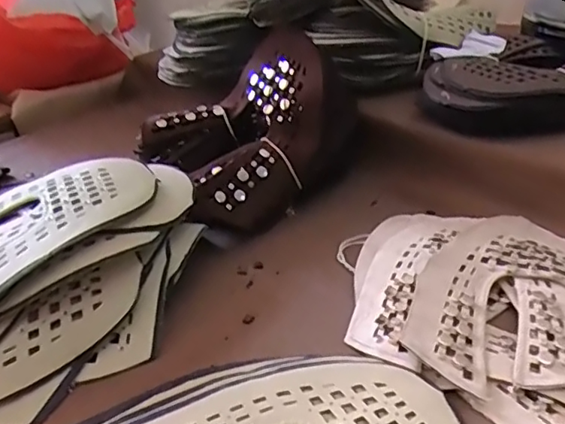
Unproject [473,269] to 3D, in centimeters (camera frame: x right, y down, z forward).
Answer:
(16.9, 5.1, 50.5)

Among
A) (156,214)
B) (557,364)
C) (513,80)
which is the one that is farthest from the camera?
(513,80)

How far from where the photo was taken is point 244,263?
1.867 feet

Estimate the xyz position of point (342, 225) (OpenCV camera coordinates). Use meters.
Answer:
(0.066, 0.014, 0.621)

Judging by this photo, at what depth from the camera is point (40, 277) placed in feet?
1.482

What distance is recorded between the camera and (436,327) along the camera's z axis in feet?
1.475

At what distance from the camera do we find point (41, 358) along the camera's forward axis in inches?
17.76

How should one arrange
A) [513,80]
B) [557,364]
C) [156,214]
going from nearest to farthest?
[557,364], [156,214], [513,80]

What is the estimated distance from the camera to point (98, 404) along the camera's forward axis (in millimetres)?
429

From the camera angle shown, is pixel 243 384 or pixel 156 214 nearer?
pixel 243 384

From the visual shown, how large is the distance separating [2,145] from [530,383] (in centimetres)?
77.2

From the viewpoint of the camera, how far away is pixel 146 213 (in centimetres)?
51.3

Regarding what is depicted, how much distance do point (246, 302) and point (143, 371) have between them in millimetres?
108

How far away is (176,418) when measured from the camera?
40.1 centimetres

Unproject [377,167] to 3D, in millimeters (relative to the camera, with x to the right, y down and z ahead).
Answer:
(111, -52, 668)

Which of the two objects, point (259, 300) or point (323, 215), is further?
point (323, 215)

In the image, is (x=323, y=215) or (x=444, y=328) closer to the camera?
(x=444, y=328)

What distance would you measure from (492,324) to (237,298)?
0.721 ft

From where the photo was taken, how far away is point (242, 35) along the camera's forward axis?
0.782m

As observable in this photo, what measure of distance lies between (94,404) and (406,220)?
34.4cm

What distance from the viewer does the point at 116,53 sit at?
36.68 inches

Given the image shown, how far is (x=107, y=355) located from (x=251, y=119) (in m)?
0.338

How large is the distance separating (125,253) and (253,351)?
0.449 ft
